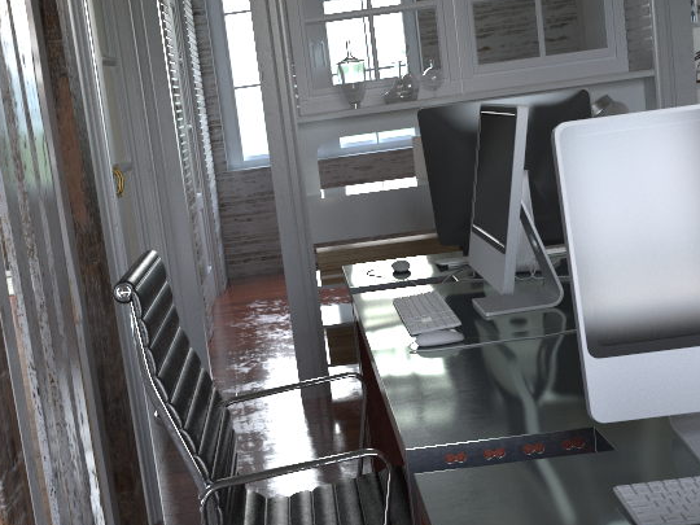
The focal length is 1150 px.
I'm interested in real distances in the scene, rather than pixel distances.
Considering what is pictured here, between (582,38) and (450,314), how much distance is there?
2821 mm

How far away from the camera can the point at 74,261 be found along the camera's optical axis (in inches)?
124

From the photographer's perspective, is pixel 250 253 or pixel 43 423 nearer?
pixel 43 423

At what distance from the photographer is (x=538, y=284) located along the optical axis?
3042 millimetres

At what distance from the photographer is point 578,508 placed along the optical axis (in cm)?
150

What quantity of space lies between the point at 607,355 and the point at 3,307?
129 centimetres

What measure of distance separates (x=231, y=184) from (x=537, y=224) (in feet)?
18.0

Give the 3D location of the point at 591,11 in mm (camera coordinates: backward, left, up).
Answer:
(-5177, -1057, 1105)

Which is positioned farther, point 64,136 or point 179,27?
point 179,27

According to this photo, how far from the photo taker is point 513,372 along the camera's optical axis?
7.22 ft

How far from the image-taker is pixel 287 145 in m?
4.80

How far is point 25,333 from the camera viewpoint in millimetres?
2519

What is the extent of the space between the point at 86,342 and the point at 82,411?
242mm

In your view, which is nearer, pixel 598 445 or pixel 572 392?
pixel 598 445

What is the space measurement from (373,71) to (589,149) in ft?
11.9

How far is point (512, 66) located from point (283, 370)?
1775 mm

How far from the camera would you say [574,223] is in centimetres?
161

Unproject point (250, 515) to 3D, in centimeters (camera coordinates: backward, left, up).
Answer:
(-239, 21, -53)

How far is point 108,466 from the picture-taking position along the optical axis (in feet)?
10.6

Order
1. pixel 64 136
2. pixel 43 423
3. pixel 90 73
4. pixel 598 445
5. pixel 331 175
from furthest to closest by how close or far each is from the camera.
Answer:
1. pixel 331 175
2. pixel 90 73
3. pixel 64 136
4. pixel 43 423
5. pixel 598 445

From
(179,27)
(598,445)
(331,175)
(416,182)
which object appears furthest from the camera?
(331,175)

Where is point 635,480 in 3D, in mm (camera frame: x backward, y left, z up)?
(-1581, -384, -294)

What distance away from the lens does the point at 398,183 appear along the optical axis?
510cm
